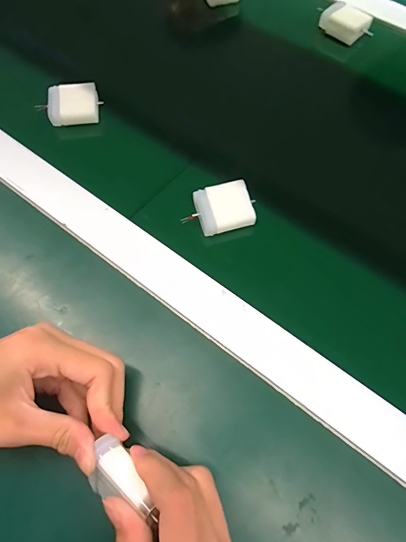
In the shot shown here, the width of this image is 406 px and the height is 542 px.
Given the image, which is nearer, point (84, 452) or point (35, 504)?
point (84, 452)

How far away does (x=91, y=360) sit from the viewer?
22.3 centimetres

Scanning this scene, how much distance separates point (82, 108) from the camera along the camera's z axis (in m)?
0.37

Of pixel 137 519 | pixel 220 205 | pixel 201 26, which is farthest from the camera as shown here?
pixel 201 26

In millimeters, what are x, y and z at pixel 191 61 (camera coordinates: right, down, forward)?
(-32, -609, 1061)

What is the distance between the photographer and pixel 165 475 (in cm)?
18.6

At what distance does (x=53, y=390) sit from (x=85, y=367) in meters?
0.06

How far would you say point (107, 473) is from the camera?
20.7cm

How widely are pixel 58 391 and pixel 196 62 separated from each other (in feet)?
3.50

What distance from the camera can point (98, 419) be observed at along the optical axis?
217 mm

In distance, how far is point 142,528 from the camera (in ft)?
0.61

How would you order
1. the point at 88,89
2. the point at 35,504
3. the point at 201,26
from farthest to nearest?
the point at 201,26
the point at 88,89
the point at 35,504

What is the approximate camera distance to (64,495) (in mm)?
244

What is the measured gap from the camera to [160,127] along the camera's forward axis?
1.17 metres

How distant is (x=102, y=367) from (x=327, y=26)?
1.515 feet

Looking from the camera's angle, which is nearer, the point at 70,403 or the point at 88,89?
the point at 70,403

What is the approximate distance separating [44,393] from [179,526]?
0.14 m

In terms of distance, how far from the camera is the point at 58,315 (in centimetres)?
29.7

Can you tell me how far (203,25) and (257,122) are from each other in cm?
28.8

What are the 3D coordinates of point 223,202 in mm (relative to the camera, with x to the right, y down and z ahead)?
(18, -61, 322)

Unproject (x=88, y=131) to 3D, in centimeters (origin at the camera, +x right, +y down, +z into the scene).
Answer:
(-12.3, -15.0, 39.1)

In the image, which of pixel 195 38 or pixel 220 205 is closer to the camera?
pixel 220 205
